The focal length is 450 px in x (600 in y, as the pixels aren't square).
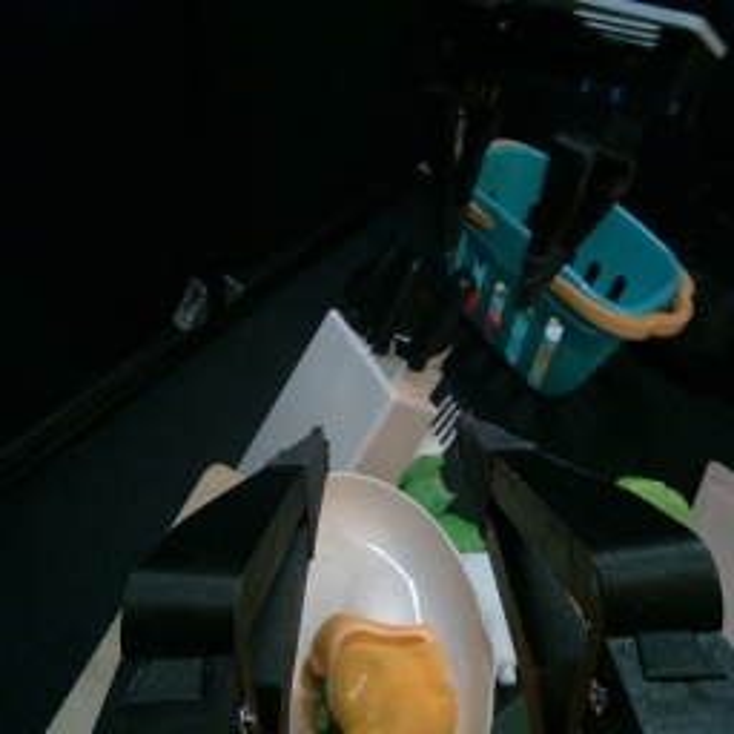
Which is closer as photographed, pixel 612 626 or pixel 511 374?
pixel 612 626

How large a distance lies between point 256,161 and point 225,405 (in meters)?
0.166

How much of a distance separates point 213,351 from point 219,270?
5.3cm

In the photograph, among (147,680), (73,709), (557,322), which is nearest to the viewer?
(147,680)

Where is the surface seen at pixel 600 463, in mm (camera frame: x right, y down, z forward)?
(228, 68, 439)

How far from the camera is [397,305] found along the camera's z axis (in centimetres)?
26.4

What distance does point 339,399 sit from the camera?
0.880 ft

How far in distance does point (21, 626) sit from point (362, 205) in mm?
452

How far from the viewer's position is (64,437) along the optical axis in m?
0.313

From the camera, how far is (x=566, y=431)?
1.485 ft

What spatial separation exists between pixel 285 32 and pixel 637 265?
1.305 feet

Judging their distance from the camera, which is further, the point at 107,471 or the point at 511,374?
the point at 511,374

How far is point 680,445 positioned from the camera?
47.8 cm

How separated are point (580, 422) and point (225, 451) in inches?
13.84

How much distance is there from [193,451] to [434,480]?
0.632ft

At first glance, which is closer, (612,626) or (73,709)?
(612,626)

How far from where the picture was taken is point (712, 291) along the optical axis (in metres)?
0.526

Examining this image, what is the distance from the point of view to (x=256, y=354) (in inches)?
16.01

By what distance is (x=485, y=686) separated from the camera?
17.5 cm

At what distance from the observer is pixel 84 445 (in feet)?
1.050

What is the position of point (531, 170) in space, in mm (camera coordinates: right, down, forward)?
(208, -191, 568)

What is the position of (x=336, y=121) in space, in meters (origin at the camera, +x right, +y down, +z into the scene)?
(-0.034, -0.203, 0.488)

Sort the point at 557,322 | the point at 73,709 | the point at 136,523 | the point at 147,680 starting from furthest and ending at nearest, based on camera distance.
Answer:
the point at 557,322, the point at 136,523, the point at 73,709, the point at 147,680
